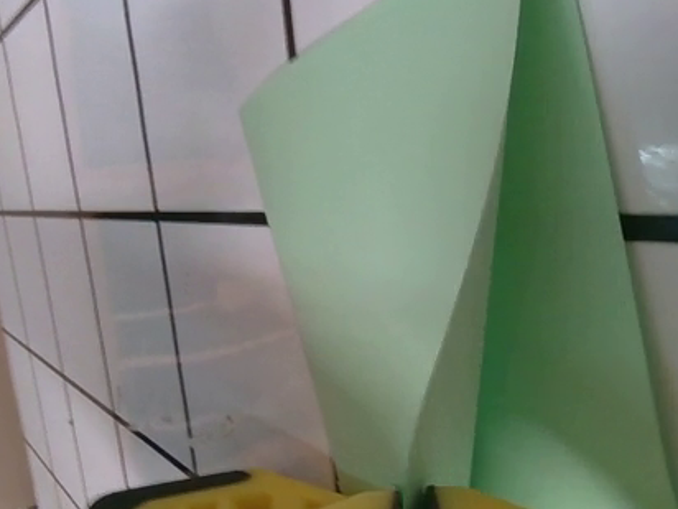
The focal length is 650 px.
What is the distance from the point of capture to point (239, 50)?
17.0cm

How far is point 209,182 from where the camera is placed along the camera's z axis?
0.647 ft

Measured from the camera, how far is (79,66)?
28.2cm

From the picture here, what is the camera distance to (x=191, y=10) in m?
0.188

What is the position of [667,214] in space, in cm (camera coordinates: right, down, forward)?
(4.4, -0.5, 8.3)

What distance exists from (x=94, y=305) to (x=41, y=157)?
0.093m

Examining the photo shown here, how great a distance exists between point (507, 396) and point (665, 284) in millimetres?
36

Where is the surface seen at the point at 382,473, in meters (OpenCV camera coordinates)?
(0.010, 0.051, 0.148)

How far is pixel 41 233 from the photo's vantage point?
15.60 inches

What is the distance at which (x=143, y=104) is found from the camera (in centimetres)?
22.9

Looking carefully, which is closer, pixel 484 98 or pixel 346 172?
pixel 484 98

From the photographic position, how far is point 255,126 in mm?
170

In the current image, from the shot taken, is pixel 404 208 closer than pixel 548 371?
No

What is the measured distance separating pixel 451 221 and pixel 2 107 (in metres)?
0.390

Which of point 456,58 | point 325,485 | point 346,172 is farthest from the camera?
point 325,485

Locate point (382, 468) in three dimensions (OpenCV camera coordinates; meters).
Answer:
(0.010, 0.049, 0.148)

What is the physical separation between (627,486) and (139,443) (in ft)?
0.848

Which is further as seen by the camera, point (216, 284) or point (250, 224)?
point (216, 284)

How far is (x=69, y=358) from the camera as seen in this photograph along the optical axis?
394 millimetres

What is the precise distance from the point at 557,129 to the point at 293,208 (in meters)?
0.079

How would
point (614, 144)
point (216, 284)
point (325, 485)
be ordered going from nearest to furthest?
point (614, 144), point (325, 485), point (216, 284)

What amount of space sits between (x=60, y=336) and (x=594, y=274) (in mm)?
376

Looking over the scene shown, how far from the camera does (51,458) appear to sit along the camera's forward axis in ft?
1.668
